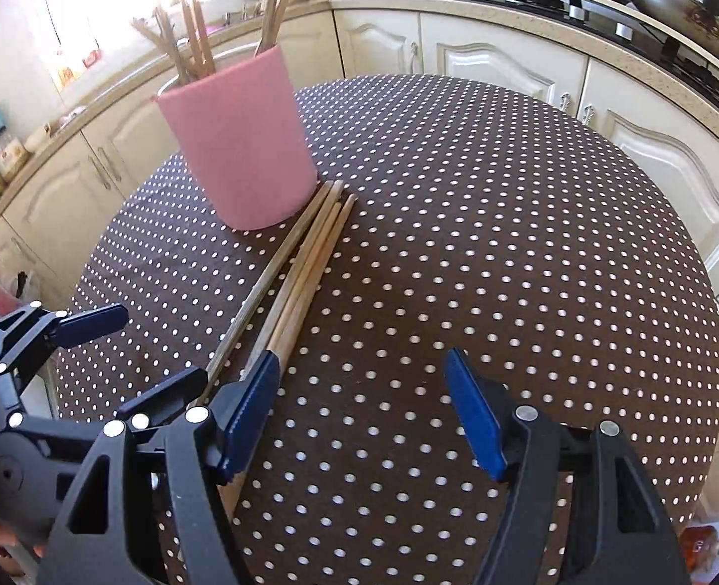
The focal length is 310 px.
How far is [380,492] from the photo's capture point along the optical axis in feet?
0.355

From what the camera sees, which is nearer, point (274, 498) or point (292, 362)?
point (274, 498)

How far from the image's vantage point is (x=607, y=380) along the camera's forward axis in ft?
0.369

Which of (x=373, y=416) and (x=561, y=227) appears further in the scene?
(x=561, y=227)

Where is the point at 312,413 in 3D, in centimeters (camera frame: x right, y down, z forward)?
(-2.1, 5.5, 13.0)

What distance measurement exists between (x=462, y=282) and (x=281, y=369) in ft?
0.332

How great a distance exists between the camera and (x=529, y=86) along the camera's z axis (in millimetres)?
402

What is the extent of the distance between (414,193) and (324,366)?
0.126 meters

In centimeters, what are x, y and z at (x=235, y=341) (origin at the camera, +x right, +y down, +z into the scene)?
(-6.4, 2.6, 14.9)

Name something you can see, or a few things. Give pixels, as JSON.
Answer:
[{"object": "jar", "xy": [9, 148]}]

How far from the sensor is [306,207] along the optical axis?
19.7 centimetres

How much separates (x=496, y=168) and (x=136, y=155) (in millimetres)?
924

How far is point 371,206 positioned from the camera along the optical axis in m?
0.191

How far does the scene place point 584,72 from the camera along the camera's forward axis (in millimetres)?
287

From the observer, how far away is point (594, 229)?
0.161 m

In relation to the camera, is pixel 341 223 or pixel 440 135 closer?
pixel 341 223

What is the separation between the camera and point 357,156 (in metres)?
0.224

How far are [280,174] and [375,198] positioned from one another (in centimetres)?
6.4
